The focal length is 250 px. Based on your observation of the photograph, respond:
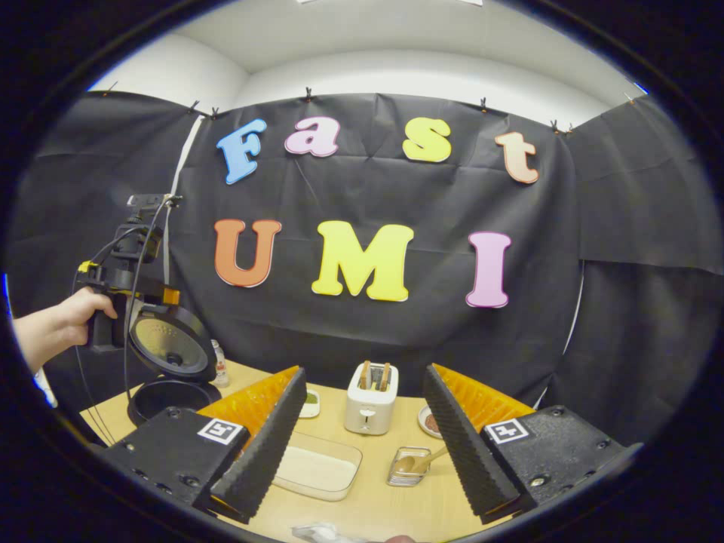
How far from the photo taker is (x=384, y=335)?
0.85 metres

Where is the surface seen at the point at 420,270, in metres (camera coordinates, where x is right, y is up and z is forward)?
(0.211, 0.005, 0.854)

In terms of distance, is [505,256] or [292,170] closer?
[505,256]

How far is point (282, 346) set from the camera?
35.46 inches

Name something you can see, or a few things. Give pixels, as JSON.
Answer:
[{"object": "pale tabletop", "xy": [389, 505]}, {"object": "wooden spoon", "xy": [421, 461]}]

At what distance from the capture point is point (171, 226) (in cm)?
83.2

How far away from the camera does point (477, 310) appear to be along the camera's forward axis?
2.645 feet

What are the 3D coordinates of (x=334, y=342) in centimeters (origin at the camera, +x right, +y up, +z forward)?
(-10.5, -30.6, 87.7)

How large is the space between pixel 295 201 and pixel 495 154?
2.847 feet

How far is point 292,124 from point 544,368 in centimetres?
164.9

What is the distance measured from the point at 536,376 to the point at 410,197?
3.335 feet

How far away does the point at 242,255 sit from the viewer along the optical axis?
910mm

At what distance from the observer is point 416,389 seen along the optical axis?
83.9 cm

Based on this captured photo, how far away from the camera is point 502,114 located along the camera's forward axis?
773 millimetres

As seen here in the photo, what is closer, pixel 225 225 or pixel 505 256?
pixel 505 256

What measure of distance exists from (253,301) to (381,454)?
0.78m

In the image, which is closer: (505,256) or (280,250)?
(505,256)

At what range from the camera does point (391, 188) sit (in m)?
0.86
